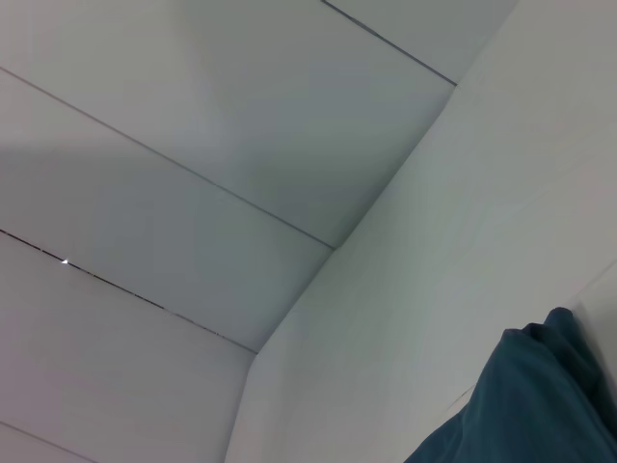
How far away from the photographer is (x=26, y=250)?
1244mm

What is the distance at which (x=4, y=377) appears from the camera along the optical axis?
42.27 inches

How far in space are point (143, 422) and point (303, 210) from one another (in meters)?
0.515

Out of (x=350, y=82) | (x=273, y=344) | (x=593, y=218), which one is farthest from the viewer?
(x=273, y=344)

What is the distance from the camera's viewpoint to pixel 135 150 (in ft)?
3.561

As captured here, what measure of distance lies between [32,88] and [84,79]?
0.331 feet

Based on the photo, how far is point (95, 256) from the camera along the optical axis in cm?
123.5

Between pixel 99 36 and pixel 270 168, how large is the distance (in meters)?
0.357

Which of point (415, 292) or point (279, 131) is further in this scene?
point (279, 131)

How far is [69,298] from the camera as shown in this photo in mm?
1232

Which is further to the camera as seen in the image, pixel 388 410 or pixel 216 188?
pixel 216 188

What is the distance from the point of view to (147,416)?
115.5cm

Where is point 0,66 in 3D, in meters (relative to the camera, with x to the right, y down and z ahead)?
(-0.541, -0.289, 1.015)

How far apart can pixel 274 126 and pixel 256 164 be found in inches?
3.32

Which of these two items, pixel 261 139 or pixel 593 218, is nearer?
pixel 593 218

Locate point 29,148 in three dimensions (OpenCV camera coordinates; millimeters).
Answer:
(-534, -160, 1104)

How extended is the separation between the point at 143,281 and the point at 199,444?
35.8cm

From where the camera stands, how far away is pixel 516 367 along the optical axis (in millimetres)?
356

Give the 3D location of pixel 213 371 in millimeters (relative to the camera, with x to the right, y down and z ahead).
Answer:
(-222, 304, 1289)

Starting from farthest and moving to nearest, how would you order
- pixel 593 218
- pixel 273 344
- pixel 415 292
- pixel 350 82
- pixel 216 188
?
pixel 273 344
pixel 216 188
pixel 350 82
pixel 415 292
pixel 593 218

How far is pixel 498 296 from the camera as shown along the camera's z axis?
1.752 ft

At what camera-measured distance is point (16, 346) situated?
1.123 meters

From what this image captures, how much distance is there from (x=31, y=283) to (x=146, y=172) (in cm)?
35.7
